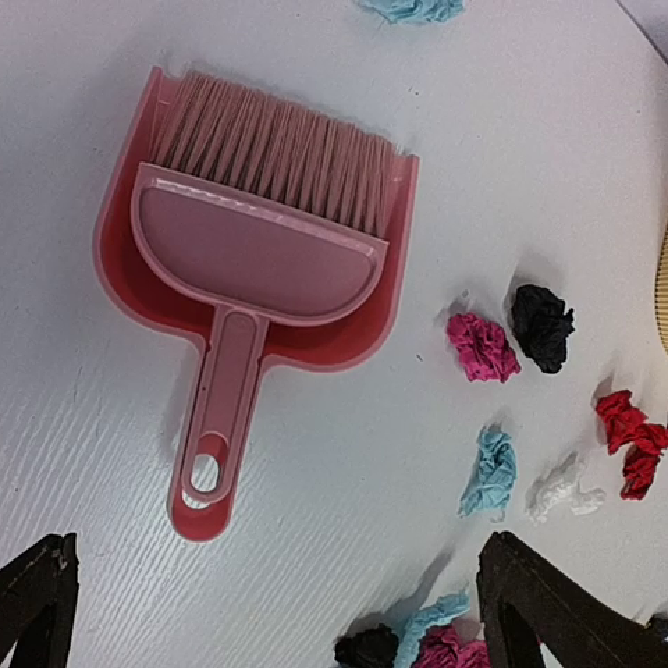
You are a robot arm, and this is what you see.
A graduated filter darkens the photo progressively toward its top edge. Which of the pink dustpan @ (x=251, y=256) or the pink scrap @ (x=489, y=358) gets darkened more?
The pink dustpan
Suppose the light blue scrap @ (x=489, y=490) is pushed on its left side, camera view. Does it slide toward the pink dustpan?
No
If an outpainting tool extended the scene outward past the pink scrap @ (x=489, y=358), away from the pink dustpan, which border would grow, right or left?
Right
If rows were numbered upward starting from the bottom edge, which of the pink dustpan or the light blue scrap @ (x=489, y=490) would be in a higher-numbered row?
The pink dustpan
